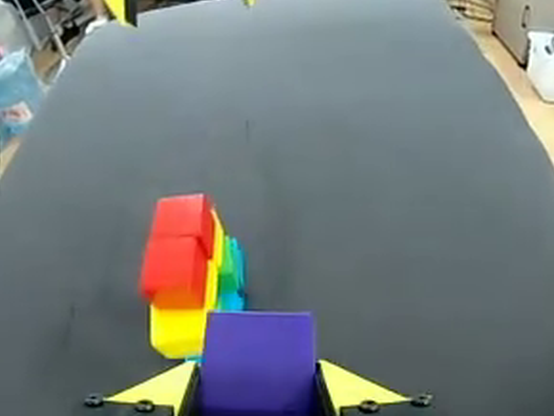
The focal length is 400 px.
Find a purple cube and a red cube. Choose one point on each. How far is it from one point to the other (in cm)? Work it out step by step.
Purple cube: pixel (260, 357), depth: about 10.4 cm
Red cube: pixel (174, 262), depth: about 21.5 cm
Gap in the image plane: about 4.7 cm
Depth gap = 21.5 - 10.4 = 11.1 cm
Distance = sqrt(gap in the image plane^2 + depth gap^2) = sqrt(4.7^2 + 11.1^2) = 12.1 cm
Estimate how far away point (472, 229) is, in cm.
32.7
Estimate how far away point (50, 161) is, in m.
0.477
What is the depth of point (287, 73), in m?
0.503
